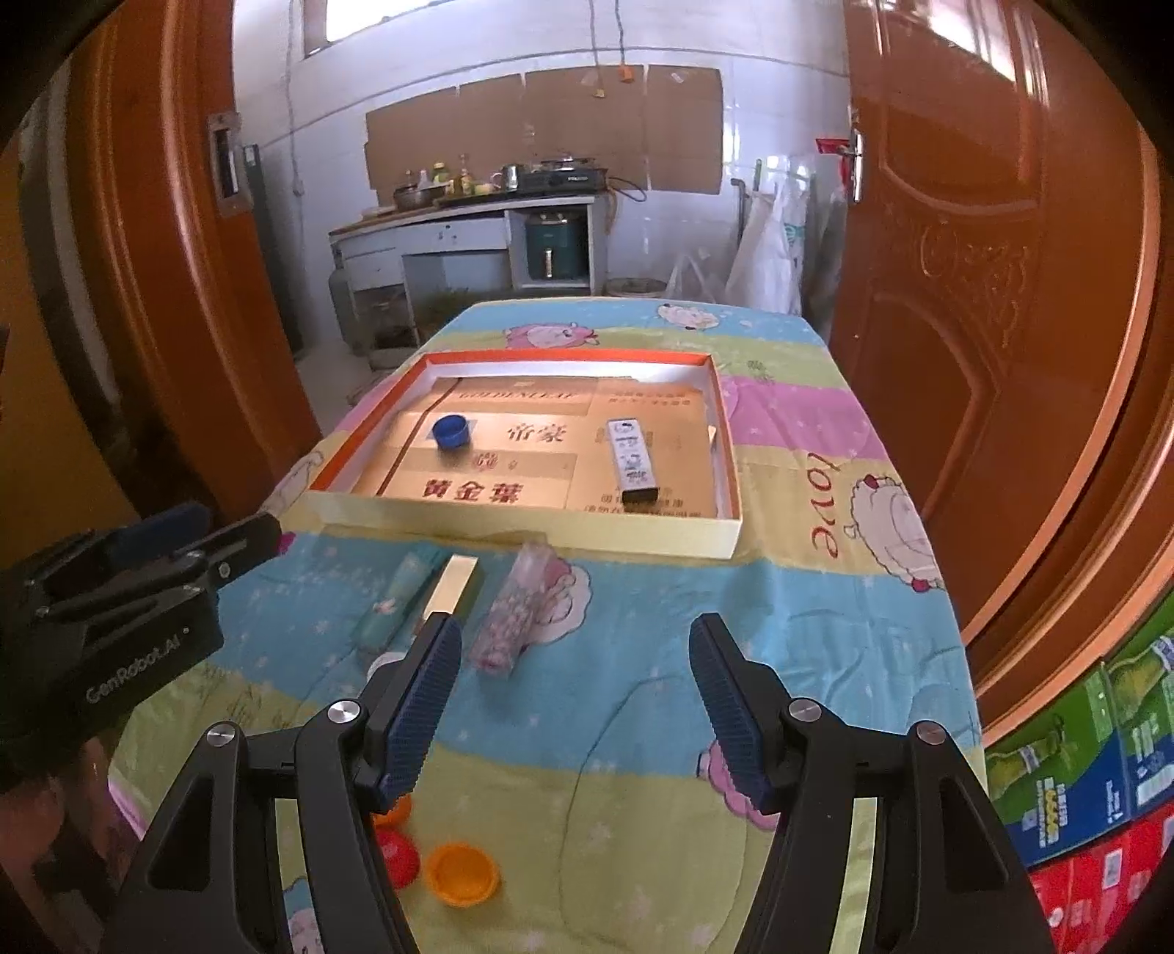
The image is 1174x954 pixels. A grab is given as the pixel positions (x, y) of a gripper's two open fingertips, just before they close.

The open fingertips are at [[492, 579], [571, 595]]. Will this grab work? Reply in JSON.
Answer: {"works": true}

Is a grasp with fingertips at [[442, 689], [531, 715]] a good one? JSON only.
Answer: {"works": false, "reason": "misses"}

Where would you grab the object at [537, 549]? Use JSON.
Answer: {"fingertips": [[485, 602], [555, 620]]}

